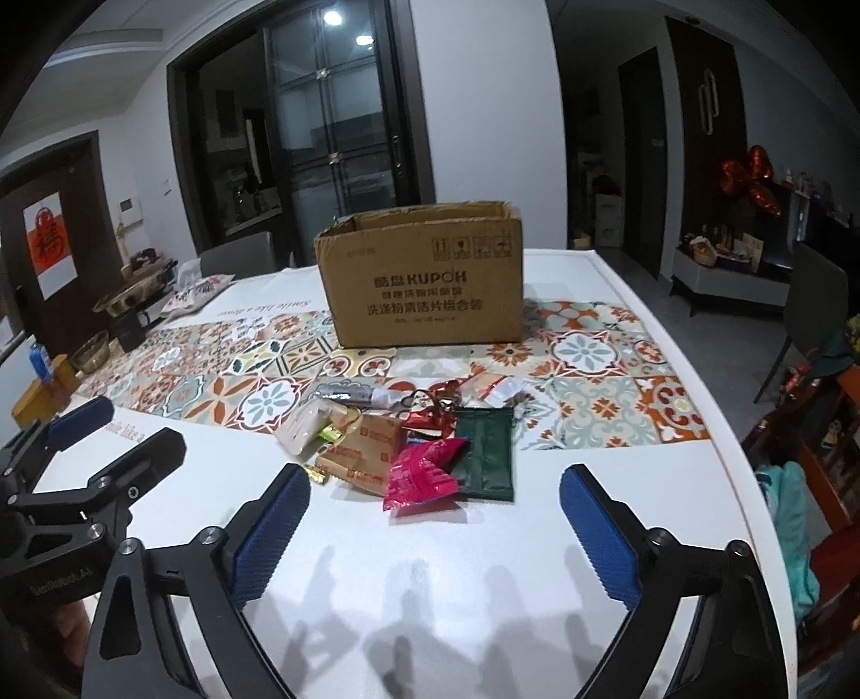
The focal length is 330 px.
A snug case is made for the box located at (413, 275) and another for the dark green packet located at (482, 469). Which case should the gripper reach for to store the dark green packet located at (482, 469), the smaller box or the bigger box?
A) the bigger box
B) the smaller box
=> B
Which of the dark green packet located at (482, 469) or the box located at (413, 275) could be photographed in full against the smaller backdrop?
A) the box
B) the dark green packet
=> B
